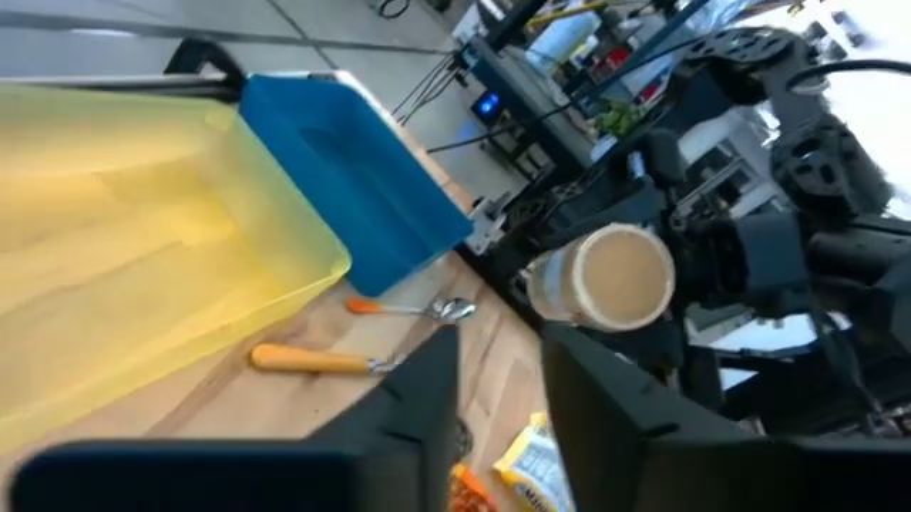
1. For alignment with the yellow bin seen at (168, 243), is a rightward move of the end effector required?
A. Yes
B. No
B.
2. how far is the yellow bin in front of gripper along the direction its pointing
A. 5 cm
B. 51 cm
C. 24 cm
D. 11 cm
C.
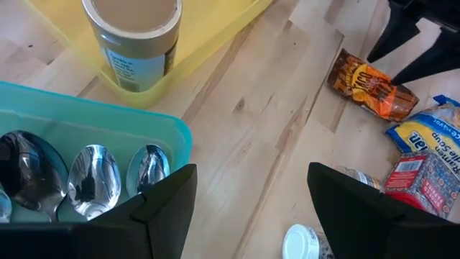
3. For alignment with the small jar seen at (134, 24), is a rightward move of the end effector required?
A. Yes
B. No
B.
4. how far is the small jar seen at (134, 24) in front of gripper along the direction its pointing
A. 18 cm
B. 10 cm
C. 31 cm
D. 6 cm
D.
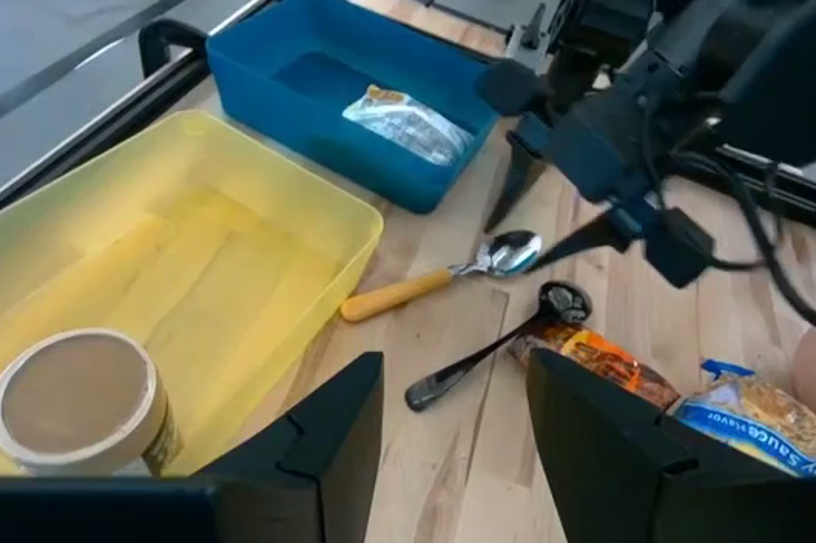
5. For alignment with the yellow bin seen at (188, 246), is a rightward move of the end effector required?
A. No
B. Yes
A.
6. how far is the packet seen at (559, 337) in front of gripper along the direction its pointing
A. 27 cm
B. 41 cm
A.
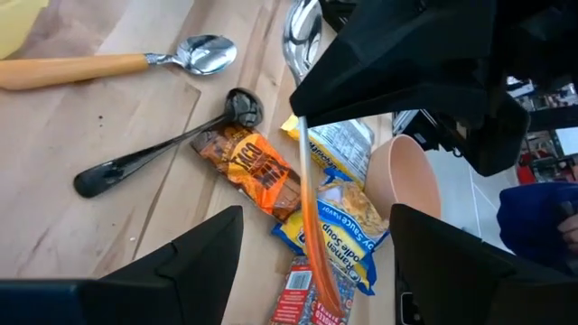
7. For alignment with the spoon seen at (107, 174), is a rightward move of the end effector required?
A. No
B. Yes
A.
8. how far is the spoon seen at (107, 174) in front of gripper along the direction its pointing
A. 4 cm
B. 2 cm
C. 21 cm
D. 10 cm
D.
